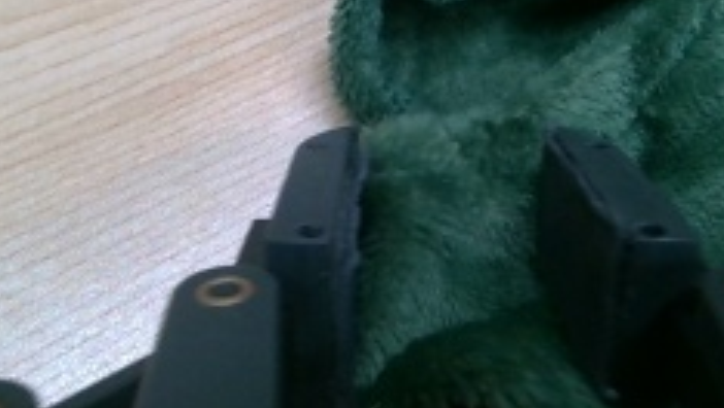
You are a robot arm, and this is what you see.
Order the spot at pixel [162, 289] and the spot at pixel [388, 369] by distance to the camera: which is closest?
spot at pixel [388, 369]
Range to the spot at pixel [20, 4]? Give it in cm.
12.5
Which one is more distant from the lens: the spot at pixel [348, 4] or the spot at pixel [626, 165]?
spot at pixel [348, 4]
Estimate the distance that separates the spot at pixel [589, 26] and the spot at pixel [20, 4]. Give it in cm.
10.6
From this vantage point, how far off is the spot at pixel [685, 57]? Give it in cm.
9.8
